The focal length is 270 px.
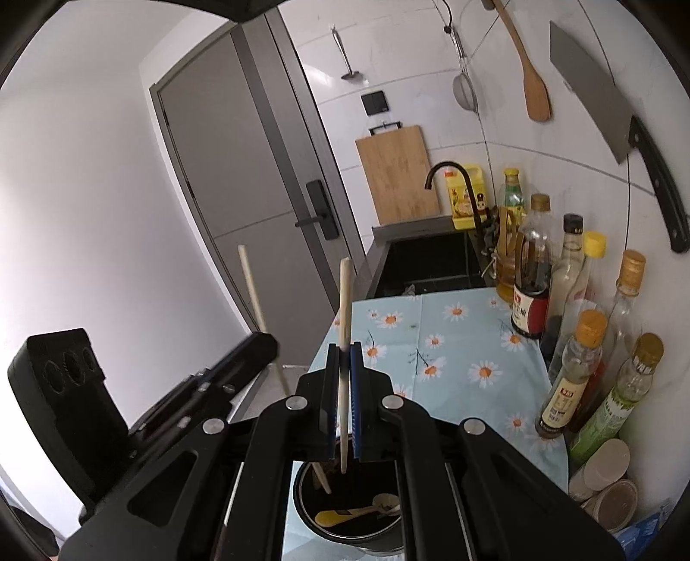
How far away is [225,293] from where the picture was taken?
5.274 feet

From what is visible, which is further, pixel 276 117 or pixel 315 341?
pixel 315 341

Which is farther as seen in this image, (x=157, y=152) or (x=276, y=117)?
(x=157, y=152)

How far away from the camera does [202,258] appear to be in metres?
1.48

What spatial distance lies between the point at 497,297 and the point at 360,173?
721mm

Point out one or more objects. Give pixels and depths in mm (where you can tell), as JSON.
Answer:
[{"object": "dark pot", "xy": [345, 527]}, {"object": "daisy-print cloth", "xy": [457, 345], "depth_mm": 465}]

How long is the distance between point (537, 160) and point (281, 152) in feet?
3.28

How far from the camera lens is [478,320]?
0.50 m

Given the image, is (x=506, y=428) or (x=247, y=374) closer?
(x=247, y=374)

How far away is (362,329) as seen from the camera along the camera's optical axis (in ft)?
1.99

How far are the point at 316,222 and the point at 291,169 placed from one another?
272 millimetres

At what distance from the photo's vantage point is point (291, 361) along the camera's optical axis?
1832mm

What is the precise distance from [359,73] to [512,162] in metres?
0.65

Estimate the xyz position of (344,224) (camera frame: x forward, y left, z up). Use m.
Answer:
(1.149, -0.012, 0.274)

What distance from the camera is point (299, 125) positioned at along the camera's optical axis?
0.95 meters

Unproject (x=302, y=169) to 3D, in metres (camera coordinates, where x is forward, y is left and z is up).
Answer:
(1.067, 0.173, 0.509)

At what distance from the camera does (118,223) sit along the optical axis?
95.0 centimetres

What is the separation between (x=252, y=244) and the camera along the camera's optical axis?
1363 mm
